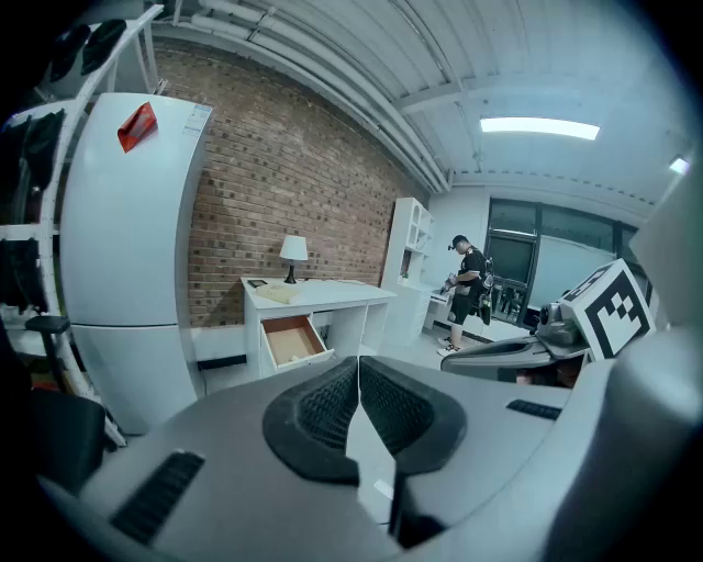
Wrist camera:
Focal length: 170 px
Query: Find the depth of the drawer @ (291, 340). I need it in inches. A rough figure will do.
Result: around 36 in
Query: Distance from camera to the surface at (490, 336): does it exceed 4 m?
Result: no
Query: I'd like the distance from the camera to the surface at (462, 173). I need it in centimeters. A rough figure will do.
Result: around 249 cm
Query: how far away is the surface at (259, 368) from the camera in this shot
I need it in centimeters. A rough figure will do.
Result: around 81 cm
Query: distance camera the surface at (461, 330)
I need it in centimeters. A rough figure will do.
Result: around 187 cm
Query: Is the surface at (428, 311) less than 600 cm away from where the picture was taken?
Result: yes
